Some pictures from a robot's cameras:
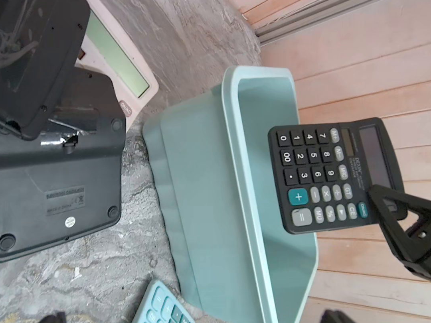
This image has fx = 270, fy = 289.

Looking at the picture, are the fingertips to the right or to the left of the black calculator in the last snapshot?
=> Left.
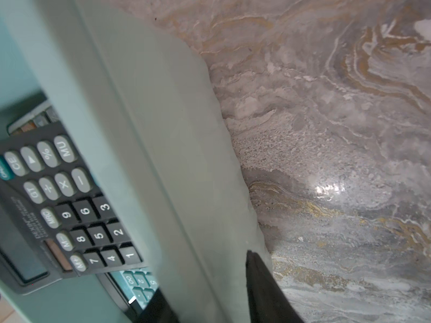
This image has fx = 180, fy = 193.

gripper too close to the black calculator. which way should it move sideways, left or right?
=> Right.
